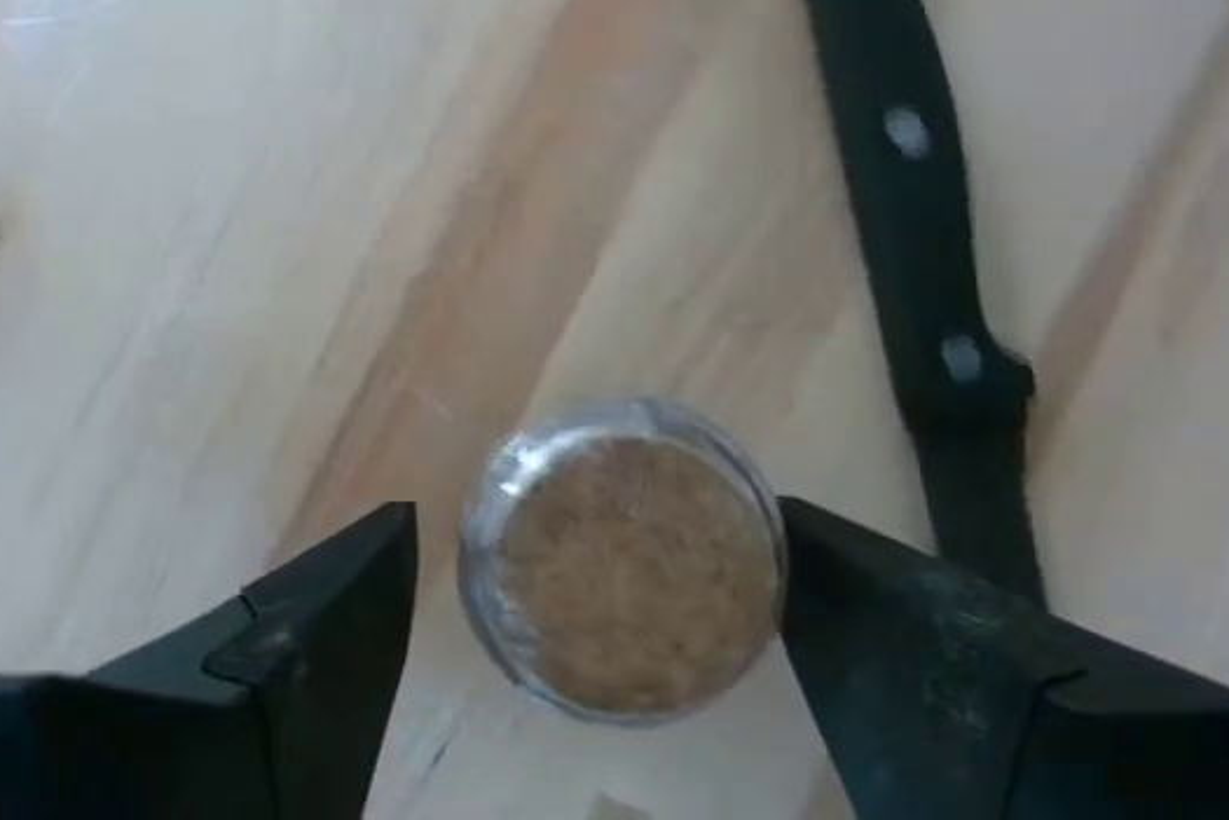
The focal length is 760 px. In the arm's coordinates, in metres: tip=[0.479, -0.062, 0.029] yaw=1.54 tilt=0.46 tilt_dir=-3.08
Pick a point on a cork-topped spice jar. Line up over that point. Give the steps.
Cork-topped spice jar: at (619, 530)
Going straight down, the gripper lands at: (583, 537)
Offset right in the picture ≈ 0.003 m
Offset up in the picture ≈ 0.002 m
Picture right, in the arm's axes = (cos(yaw), sin(yaw)) = (cos(1.54), sin(1.54)) = (0.031, 1.000)
Picture up, in the arm's axes = (-sin(yaw), cos(yaw)) = (-1.000, 0.031)
Move = offset right × picture right + offset up × picture up = 0.003 × (0.031, 1.000) + 0.002 × (-1.000, 0.031) = (-0.002, 0.003) m
New position = tip + move = (0.479, -0.062) + (-0.002, 0.003) = (0.477, -0.059) m
Distance to move = √((-0.002)² + 0.003²) = 0.004 m
Lined up before the move (within 0.02 m)? 0.004 < 0.02, so yes
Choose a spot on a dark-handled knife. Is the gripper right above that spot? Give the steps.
Dark-handled knife: at (963, 383)
Going straight down, the gripper lands at: (583, 537)
Offset right in the picture ≈ 0.064 m
Offset up in the picture ≈ 0.024 m
Picture right, in the arm's axes = (cos(yaw), sin(yaw)) = (cos(1.54), sin(1.54)) = (0.031, 1.000)
Picture up, in the arm's axes = (-sin(yaw), cos(yaw)) = (-1.000, 0.031)
Move = offset right × picture right + offset up × picture up = 0.064 × (0.031, 1.000) + 0.024 × (-1.000, 0.031) = (-0.022, 0.065) m
New position = tip + move = (0.479, -0.062) + (-0.022, 0.065) = (0.457, 0.003) m
Distance to move = √((-0.022)² + 0.065²) = 0.069 m
Lined up (within 0.02 m)? 0.069 ≥ 0.02, so no
